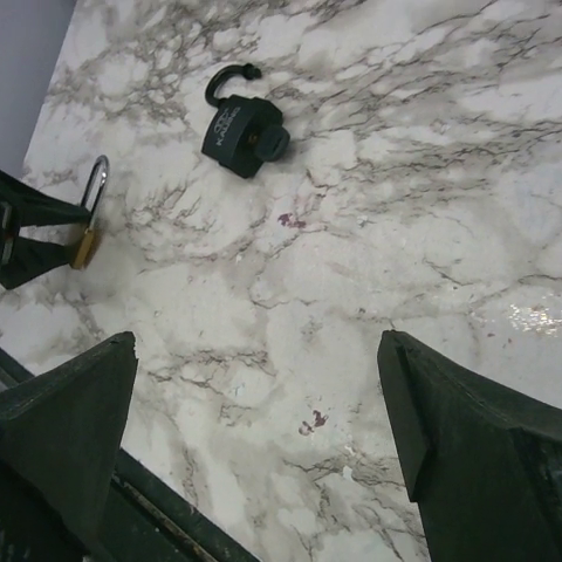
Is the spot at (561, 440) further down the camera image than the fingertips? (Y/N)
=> Y.
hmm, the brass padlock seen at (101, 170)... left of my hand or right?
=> That's left.
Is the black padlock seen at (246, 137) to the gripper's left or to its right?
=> From what I can see, left.
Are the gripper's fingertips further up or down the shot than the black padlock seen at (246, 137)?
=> The gripper's fingertips are further down in the shot.
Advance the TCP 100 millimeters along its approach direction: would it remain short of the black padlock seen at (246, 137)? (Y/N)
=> Y.
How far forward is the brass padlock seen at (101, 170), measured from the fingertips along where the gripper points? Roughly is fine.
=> 33 centimeters more.
